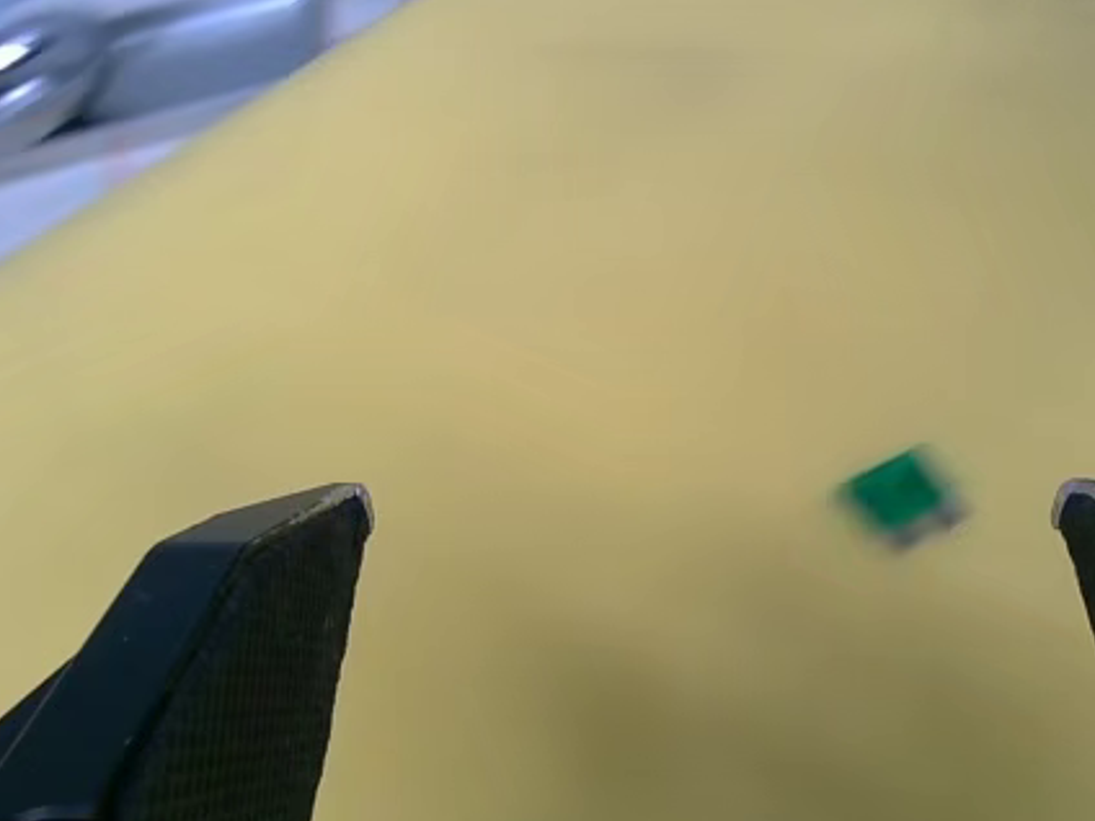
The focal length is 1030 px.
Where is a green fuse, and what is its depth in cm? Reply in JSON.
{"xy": [907, 494], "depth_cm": 19.9}
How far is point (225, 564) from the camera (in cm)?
7.2
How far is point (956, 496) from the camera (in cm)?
19.5
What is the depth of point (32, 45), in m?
0.495
